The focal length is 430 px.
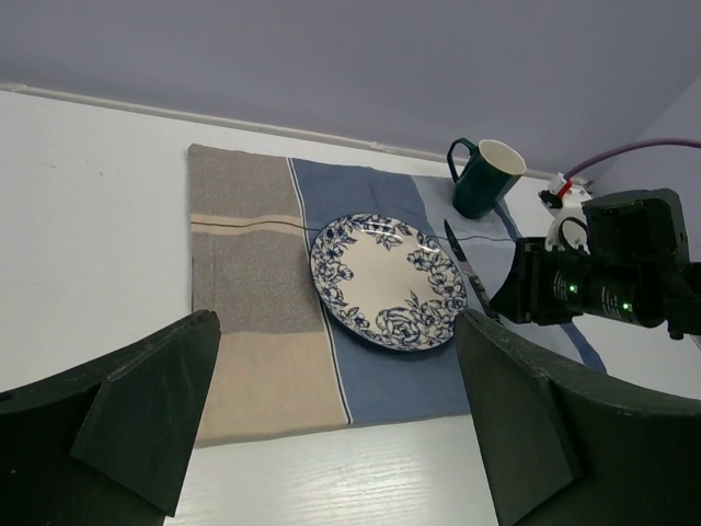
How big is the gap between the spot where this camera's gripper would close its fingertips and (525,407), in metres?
0.07

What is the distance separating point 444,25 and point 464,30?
1.40 inches

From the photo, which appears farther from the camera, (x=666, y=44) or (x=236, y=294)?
(x=666, y=44)

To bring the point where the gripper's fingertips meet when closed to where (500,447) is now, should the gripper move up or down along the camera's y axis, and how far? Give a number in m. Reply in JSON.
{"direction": "down", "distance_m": 0.029}

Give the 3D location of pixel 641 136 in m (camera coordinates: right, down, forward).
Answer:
(0.604, -0.279, 0.890)

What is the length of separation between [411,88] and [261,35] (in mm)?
254

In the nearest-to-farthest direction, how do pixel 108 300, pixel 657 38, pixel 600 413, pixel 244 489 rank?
pixel 600 413, pixel 244 489, pixel 108 300, pixel 657 38

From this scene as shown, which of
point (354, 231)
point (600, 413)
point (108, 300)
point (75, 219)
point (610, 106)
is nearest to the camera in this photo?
point (600, 413)

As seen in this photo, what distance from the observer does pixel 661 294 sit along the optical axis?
36.1 centimetres

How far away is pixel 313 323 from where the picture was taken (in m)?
0.49

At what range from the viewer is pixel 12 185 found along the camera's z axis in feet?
1.56

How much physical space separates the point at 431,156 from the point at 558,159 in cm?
30.6

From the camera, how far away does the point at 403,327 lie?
0.52 metres

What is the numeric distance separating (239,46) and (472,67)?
0.37 metres

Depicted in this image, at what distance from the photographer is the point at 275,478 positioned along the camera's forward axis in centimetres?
37.9

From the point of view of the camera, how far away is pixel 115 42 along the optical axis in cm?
57.4

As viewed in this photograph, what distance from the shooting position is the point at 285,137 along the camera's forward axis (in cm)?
69.6

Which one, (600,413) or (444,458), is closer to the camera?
(600,413)

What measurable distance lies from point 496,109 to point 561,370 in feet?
2.58

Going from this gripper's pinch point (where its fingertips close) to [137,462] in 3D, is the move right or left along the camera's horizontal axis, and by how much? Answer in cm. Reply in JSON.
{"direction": "left", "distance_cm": 4.2}

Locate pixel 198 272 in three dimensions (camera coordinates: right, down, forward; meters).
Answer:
(-0.173, 0.003, 0.479)

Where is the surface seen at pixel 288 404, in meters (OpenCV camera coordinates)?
(-0.064, 0.133, 0.420)

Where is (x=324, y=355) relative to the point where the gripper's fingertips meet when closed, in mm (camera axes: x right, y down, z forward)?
(-26, 78, 317)

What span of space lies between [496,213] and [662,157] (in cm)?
40.4

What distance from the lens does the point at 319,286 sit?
50.6 cm

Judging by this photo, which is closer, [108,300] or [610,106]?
[108,300]

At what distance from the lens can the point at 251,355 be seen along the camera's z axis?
438 mm
